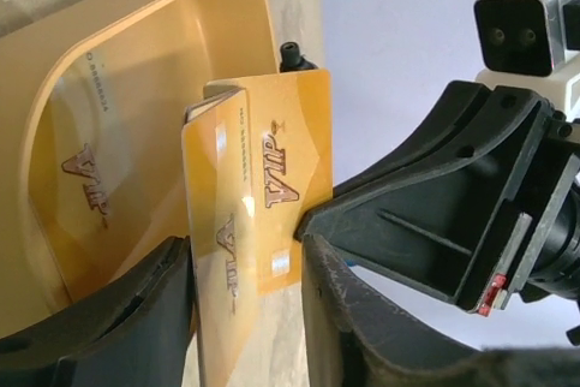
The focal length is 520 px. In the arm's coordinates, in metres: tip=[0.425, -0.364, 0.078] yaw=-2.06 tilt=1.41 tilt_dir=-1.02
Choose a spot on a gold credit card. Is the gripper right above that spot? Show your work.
Gold credit card: pixel (214, 135)
Spot straight below the gripper: (225, 246)
Gap right in the image ≈ -0.017 m
Gap up in the image ≈ 0.030 m
Image right, in the arm's axes = (cos(yaw), sin(yaw)) = (cos(-2.06), sin(-2.06)) = (-0.470, -0.883)
Image up, in the arm's axes = (-sin(yaw), cos(yaw)) = (0.883, -0.470)
Move = gap right × image right + gap up × image up = -0.017 × (-0.470, -0.883) + 0.030 × (0.883, -0.470) = (0.034, 0.001) m
Goal = tip + move = (0.425, -0.364) + (0.034, 0.001) = (0.459, -0.363) m
Distance to move = √(0.034² + 0.001²) = 0.034 m
Lined up (within 0.02 m)? 0.034 ≥ 0.02, so no
